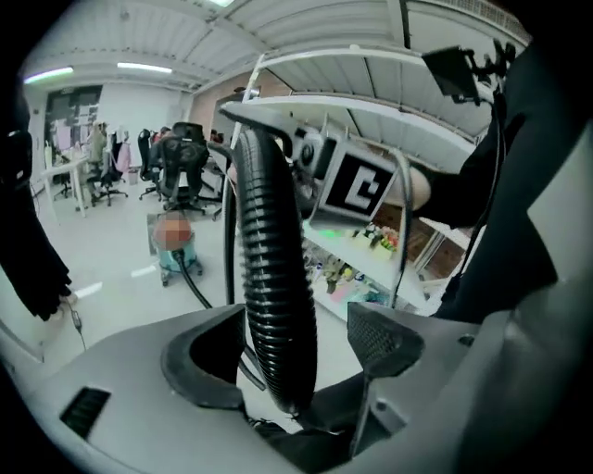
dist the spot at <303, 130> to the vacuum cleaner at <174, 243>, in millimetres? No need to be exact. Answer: 1077
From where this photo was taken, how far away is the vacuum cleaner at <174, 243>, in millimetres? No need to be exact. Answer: 772
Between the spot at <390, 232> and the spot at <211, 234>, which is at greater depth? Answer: spot at <211, 234>
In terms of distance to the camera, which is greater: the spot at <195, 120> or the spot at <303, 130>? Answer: spot at <195, 120>
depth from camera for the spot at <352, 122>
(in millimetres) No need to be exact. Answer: 827
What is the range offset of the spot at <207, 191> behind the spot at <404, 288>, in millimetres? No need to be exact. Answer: 2028
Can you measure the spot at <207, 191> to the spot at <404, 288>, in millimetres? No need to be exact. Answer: 3582
